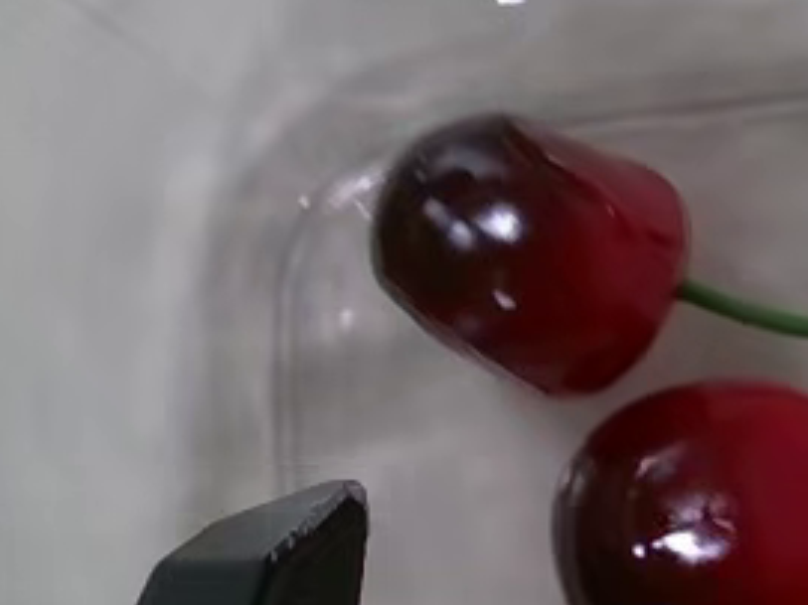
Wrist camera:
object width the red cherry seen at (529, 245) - 3.1 centimeters
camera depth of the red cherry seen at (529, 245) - 11.1 centimeters
